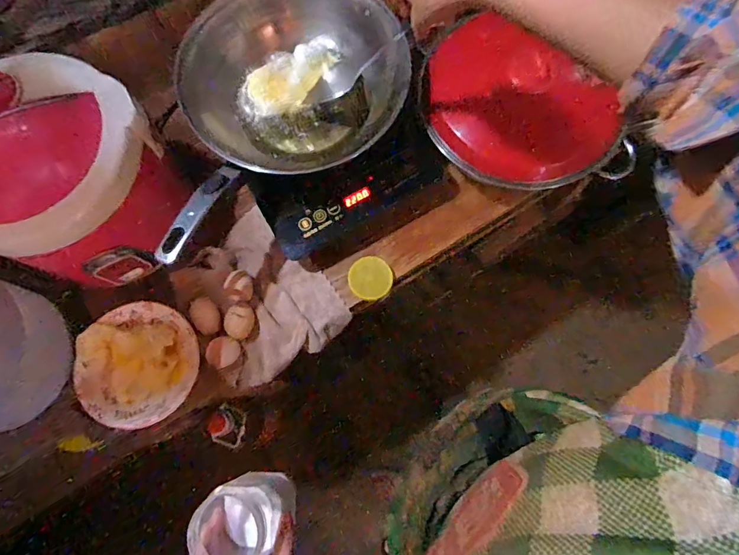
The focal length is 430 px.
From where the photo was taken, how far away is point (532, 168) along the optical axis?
0.637 metres

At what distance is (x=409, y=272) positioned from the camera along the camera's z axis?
2.293 feet

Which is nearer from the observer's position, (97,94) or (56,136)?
(97,94)

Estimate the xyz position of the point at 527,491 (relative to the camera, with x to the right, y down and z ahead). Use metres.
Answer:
(0.095, 0.128, 0.261)

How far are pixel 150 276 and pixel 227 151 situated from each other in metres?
0.223

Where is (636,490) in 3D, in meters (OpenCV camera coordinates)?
(0.131, 0.104, 0.213)

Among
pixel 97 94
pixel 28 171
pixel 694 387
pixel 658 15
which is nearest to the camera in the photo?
pixel 694 387

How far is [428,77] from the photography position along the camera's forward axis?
2.083 feet

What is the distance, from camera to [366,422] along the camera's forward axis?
67.0 cm

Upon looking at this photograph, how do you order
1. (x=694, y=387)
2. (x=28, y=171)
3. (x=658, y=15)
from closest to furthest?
(x=694, y=387) → (x=658, y=15) → (x=28, y=171)

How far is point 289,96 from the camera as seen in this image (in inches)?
27.04

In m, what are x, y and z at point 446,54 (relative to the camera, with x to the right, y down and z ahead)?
(0.110, -0.318, 0.619)

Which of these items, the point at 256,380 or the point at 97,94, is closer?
the point at 97,94

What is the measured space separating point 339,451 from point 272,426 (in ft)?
0.349

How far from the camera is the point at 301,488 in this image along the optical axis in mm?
630

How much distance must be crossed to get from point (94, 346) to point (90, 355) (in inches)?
0.53

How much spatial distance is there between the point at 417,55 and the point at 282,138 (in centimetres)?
23.7

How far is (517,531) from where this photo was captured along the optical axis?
0.800 ft

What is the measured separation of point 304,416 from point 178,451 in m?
0.179

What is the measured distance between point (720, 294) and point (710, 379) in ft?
0.150

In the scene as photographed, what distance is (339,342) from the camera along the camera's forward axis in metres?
0.685

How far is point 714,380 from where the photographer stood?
227 millimetres

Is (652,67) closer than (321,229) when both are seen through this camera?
Yes
